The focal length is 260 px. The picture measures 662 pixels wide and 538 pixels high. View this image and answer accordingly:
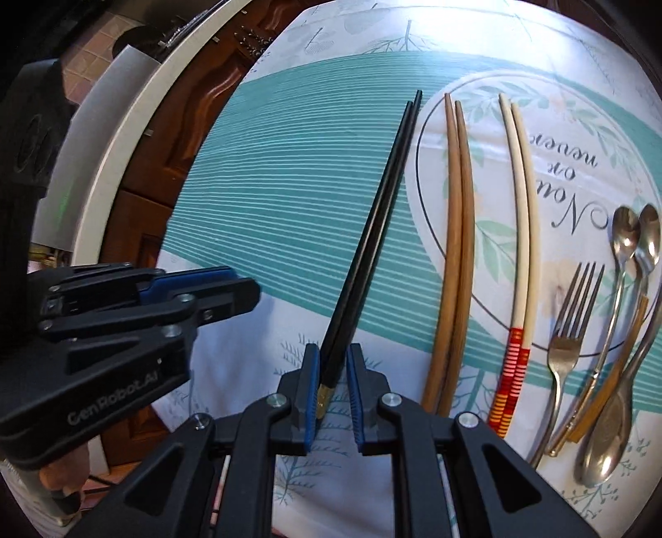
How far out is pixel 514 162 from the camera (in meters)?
0.096

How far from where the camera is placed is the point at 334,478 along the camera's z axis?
0.376 ft

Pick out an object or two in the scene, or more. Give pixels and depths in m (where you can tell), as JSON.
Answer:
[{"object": "fork", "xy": [572, 332]}, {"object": "teal-striped tablecloth", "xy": [269, 198], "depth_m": 0.163}, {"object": "black chopsticks", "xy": [373, 231], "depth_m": 0.122}, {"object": "spoons", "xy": [625, 236]}, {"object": "brown chopsticks", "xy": [456, 249], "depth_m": 0.104}, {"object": "cream chopsticks", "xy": [525, 231], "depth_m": 0.092}]

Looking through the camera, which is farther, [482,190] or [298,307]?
[298,307]

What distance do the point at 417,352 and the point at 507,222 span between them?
0.076 metres

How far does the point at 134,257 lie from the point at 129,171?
12.3 cm

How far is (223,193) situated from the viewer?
18.8 cm

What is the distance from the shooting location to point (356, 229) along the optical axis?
0.430 feet

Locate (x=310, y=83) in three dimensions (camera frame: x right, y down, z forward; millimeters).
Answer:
(-20, -175, 169)

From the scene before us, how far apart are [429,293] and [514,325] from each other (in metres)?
0.044

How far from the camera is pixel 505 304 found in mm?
94

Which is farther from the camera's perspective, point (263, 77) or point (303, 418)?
point (263, 77)

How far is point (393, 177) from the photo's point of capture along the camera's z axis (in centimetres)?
12.2

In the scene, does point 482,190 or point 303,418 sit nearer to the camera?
point 303,418

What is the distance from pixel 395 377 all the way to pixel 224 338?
0.386 feet

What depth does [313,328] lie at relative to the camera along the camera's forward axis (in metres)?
0.134

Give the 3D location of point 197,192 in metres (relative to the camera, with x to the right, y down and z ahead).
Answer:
(-0.131, -0.089, 0.209)

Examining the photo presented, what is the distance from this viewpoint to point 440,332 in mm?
102
